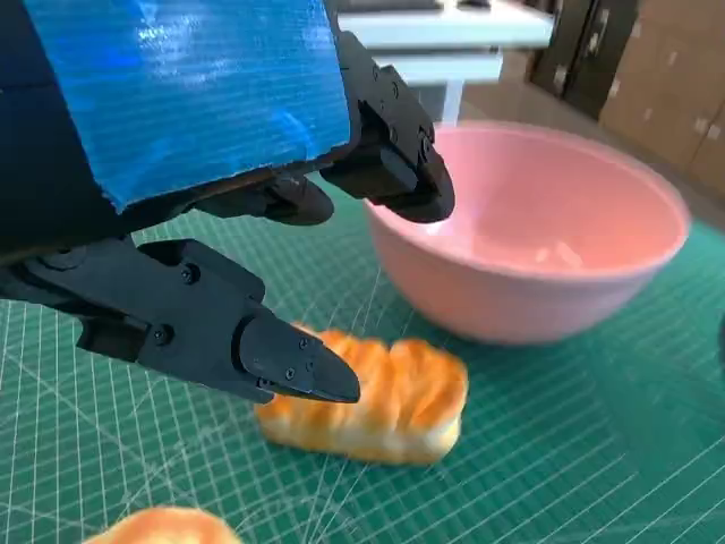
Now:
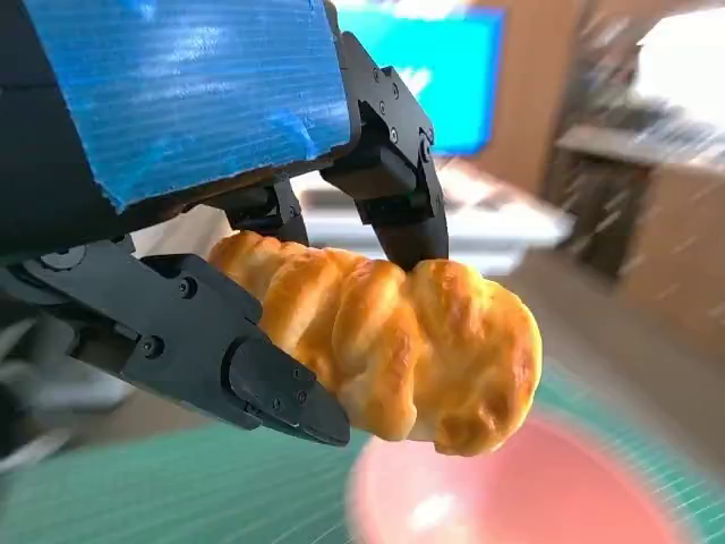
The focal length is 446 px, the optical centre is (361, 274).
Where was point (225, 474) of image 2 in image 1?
[241, 226]
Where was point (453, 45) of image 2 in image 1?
out of view
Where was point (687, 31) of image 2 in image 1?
out of view
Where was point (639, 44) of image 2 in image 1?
out of view
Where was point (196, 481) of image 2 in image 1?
[213, 232]
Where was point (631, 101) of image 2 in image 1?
out of view
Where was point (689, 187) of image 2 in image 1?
out of view
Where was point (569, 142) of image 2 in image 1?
out of view
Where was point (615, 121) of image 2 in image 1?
out of view
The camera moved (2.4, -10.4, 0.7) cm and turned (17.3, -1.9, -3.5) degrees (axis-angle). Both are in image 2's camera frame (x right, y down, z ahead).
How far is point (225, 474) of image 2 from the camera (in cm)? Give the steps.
Same point in image 1: (241, 226)
Lens distortion: small
Corrected for the turn = (241, 226) rotated by (-17.3, 1.9, 3.5) degrees = (255, 355)
Parallax in y = 355 - 474 = -119 px
Pixels from centre = 355 - 274 = 81 px
Depth = (focal length * move down - pixels from centre * move ahead) / parallax = (446 * (-10.4) - 81 * 0.7) / (-119) = (-4638.4 - 56.7) / (-119) = -4695.1 / (-119) = 39.5 cm
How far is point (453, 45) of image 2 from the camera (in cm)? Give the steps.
Same point in image 1: out of view, so can't triangulate
Estimated depth ~ 92.9 cm
